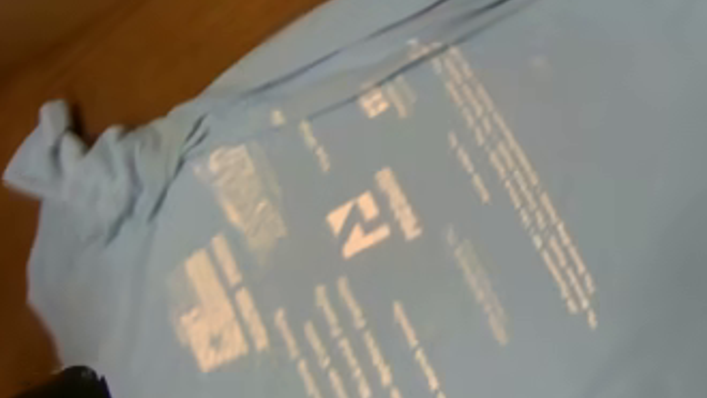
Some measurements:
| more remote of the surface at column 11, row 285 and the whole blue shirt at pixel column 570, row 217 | The surface at column 11, row 285 |
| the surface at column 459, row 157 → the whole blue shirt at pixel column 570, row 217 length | 9.1 cm |
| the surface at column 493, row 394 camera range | 47.7 cm |
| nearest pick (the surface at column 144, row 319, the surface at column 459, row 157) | The surface at column 459, row 157 |
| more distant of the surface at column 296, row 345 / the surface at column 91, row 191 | The surface at column 91, row 191 |
